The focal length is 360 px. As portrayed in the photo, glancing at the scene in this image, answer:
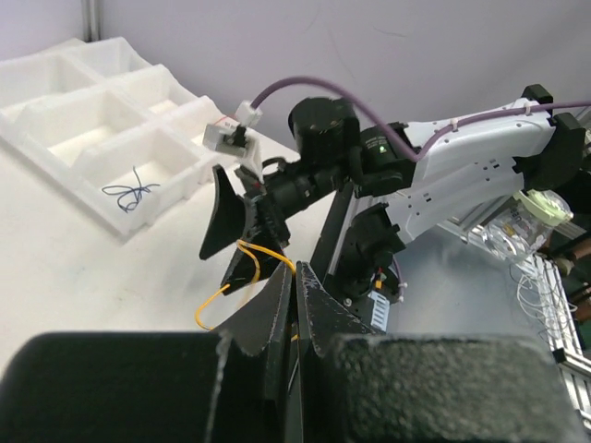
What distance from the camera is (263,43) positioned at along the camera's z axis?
769 millimetres

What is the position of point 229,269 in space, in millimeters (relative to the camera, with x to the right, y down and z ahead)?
(-74, 47, 395)

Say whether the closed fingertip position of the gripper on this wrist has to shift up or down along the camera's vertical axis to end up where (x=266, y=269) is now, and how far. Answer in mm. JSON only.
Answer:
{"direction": "down", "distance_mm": 30}

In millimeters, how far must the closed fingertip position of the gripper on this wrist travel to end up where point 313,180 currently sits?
284

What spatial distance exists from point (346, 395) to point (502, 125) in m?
0.460

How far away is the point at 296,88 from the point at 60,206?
52.7 cm

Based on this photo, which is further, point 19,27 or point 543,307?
point 543,307

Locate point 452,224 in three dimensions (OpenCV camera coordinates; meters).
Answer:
(0.385, -0.006, 0.896)

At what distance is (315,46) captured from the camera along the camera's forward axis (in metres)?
0.742

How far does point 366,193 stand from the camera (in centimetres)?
43.5

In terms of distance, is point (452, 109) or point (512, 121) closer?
point (512, 121)

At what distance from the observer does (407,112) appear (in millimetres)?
776

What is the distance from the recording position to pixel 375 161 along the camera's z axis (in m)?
0.412

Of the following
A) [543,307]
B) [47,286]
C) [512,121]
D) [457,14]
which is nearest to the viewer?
[512,121]

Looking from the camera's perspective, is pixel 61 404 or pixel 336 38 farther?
pixel 336 38

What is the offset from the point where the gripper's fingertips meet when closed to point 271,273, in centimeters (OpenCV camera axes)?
(-2.9, 3.6, 26.7)

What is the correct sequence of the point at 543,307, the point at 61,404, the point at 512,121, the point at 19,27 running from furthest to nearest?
the point at 543,307
the point at 19,27
the point at 512,121
the point at 61,404

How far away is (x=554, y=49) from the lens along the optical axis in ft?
2.057

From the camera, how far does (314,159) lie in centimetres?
40.4

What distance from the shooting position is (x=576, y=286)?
2243 mm

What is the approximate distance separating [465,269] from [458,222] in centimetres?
14.2

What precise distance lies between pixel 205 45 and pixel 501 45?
60.4cm

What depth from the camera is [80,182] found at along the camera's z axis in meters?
0.546

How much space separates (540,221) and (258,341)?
3.048ft

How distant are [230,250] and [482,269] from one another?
58.9 cm

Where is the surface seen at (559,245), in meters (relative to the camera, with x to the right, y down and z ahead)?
(1.454, 0.099, 1.992)

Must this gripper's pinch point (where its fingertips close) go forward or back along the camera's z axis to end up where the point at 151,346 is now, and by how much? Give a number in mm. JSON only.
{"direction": "back", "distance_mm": 116}
